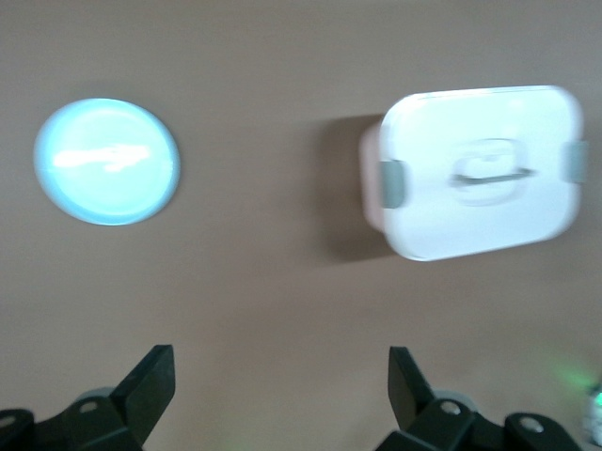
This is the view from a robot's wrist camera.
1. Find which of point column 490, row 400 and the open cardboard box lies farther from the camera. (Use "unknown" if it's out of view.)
unknown
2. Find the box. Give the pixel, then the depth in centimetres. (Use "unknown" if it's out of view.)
column 475, row 169, 53.1 cm
